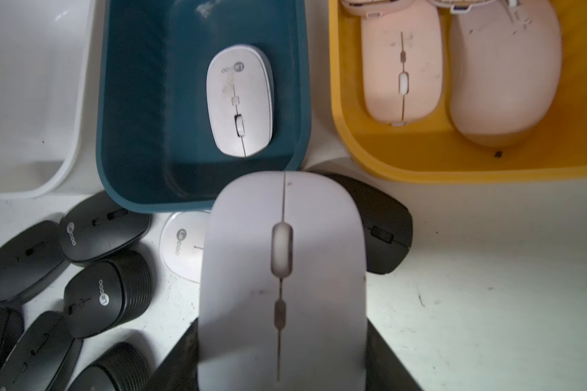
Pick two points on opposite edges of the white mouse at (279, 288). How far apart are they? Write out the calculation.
Physical span ≈ 5.3 cm
Edges: (200, 288), (365, 288)
Span in the image = 365 - 200 = 165 px
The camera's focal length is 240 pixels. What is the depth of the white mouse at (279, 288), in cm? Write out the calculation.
Distance = focal length * physical span / span in the image = 240 * 5.3 / 165 = 7.7 cm
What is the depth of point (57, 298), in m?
0.252
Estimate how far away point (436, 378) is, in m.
0.171
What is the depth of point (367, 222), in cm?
16.9
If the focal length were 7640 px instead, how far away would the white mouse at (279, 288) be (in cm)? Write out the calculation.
Distance = focal length * physical span / span in the image = 7640 * 5.3 / 165 = 245.4 cm
